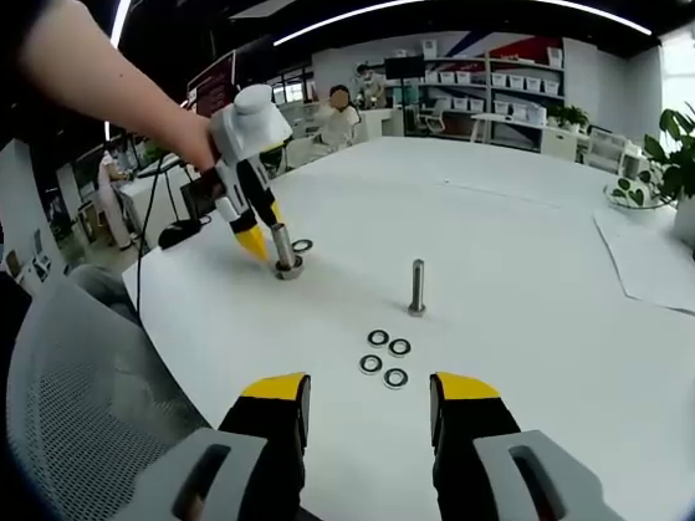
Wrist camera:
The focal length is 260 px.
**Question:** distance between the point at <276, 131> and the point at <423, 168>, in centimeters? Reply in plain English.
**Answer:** Straight-line distance, the point at <276, 131> to the point at <423, 168>: 50.6 centimeters.

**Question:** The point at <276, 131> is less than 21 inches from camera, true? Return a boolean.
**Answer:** True

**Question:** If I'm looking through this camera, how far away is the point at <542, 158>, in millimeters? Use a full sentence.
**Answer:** The distance between the lens and the point at <542, 158> is 715 millimeters.

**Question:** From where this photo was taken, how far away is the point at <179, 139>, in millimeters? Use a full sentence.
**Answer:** The z-distance from the camera to the point at <179, 139> is 232 millimeters.

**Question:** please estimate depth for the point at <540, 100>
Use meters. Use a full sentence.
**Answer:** In camera coordinates, the point at <540, 100> has a depth of 2.889 meters.

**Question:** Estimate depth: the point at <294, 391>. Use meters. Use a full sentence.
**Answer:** The point at <294, 391> has a depth from the camera of 0.090 meters.

